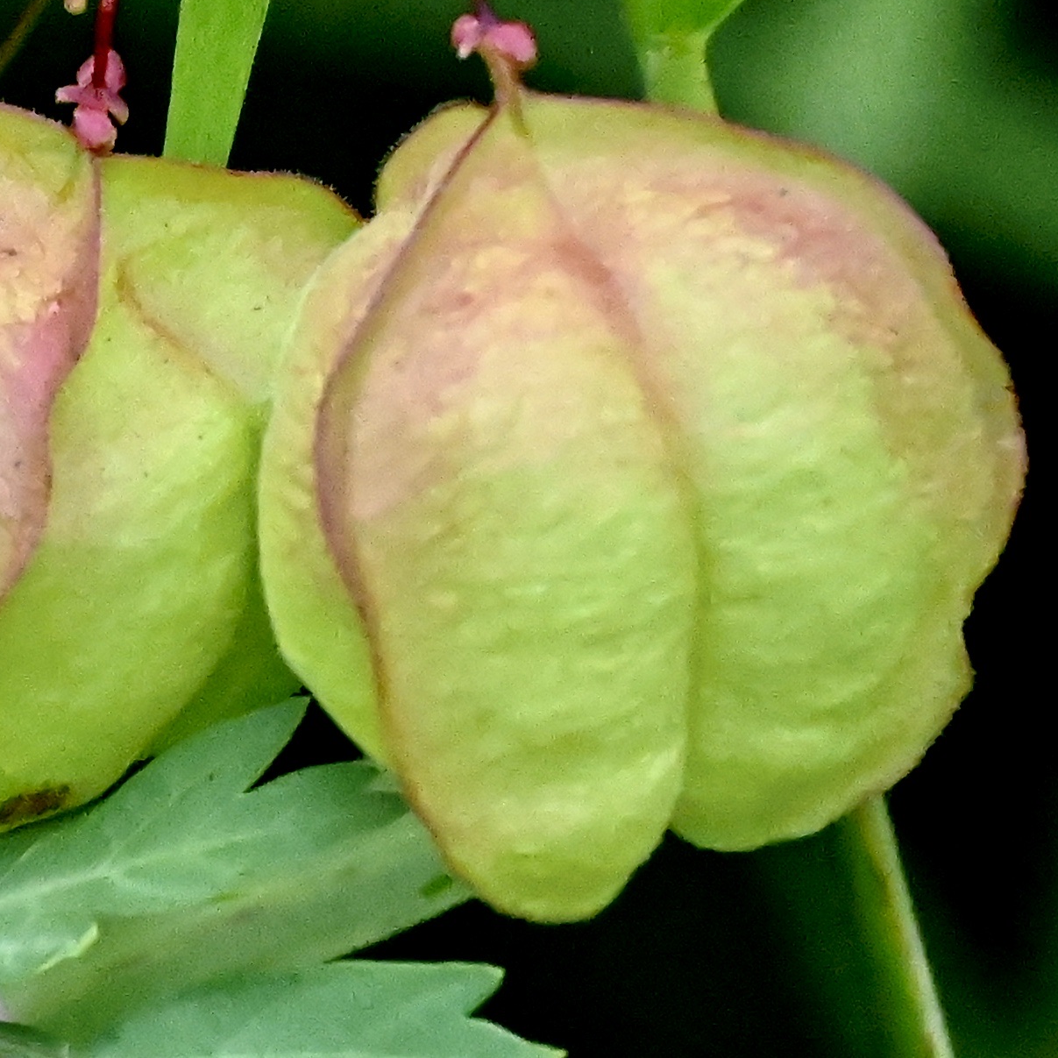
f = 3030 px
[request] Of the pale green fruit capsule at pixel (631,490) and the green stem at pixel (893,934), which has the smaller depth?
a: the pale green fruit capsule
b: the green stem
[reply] a
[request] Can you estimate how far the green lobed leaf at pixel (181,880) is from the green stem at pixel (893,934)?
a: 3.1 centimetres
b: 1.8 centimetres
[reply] a
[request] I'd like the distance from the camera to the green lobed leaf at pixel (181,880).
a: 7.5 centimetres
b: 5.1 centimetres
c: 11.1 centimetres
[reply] c
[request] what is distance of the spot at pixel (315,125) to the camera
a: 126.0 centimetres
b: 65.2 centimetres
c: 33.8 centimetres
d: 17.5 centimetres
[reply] d
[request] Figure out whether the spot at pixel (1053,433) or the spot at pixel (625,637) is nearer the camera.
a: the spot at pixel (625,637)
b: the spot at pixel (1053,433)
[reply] a
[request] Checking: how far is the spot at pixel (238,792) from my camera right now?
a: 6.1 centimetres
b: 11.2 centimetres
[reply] b
